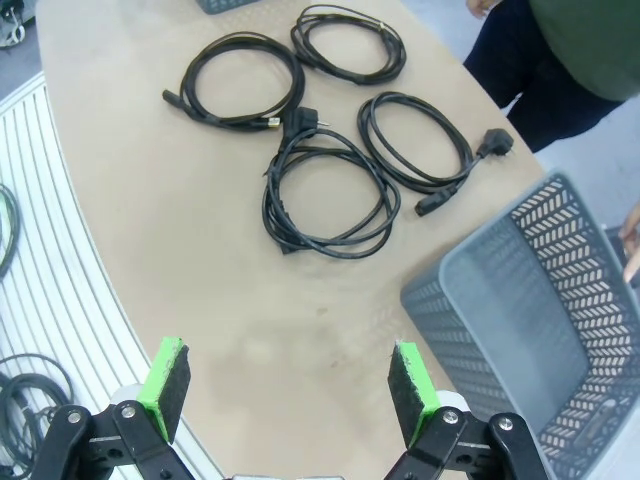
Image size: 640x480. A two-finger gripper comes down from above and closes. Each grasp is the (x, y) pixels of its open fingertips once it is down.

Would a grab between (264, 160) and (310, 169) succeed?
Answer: Yes

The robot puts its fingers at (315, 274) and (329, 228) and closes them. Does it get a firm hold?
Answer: Yes

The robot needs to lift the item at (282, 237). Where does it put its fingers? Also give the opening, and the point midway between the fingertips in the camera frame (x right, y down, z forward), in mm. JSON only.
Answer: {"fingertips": [[263, 162], [300, 176]], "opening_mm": 47, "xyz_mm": [-44, -92, 418]}

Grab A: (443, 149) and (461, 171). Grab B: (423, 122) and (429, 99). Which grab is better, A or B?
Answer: B

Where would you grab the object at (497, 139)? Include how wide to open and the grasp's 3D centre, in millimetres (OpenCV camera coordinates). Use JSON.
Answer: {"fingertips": [[448, 144], [481, 183]], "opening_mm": 69, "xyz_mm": [195, -113, 457]}

